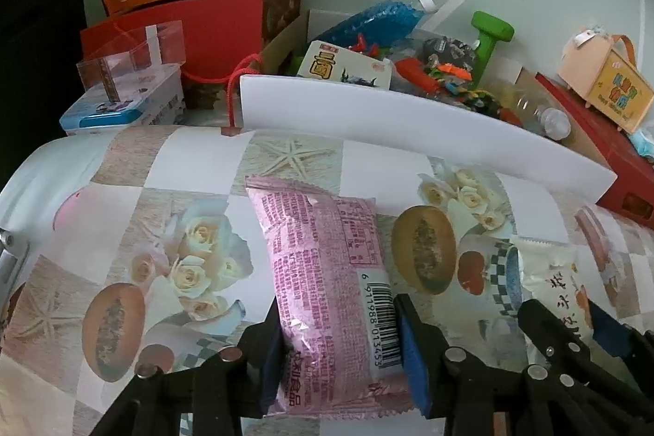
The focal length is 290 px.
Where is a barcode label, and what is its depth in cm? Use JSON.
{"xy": [386, 361], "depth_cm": 9.2}
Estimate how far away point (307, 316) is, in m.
0.088
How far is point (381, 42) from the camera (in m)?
0.351
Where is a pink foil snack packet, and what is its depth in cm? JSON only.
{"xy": [331, 283], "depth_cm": 9.4}
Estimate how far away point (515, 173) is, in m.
0.225
